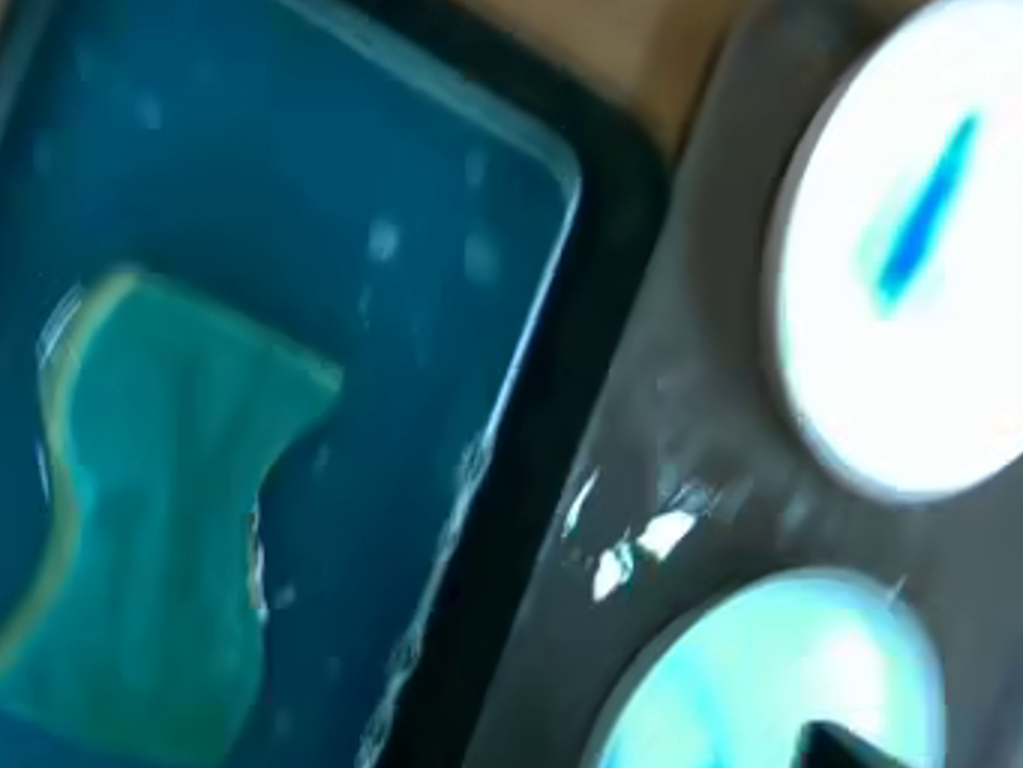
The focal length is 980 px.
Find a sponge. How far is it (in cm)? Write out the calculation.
Location: (145, 556)
Edge pixels: (88, 745), (208, 299)
Size in pixels = sqrt((208 - 88)**2 + (745 - 299)**2) = 462 px
Actual size ~ 11.8 cm
Depth = focal length * actual size / size in pixels = 980 * 11.8 / 462 = 25.0 cm
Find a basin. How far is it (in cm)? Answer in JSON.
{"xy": [415, 295], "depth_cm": 30.0}
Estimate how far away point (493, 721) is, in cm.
33.5
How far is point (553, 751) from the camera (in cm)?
34.9
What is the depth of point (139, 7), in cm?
25.6
